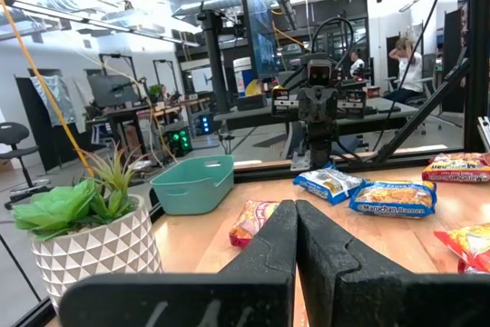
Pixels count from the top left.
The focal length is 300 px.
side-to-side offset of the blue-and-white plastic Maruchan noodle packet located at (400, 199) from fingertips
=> About 7.9 in to the right.
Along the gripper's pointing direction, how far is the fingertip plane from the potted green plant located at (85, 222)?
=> 7.5 in or so.
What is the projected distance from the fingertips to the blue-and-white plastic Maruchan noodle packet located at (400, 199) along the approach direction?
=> Around 13.2 in to go.
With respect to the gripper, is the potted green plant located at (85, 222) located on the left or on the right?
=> From what I can see, left.
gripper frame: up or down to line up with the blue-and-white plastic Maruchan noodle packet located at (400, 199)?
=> It's down.
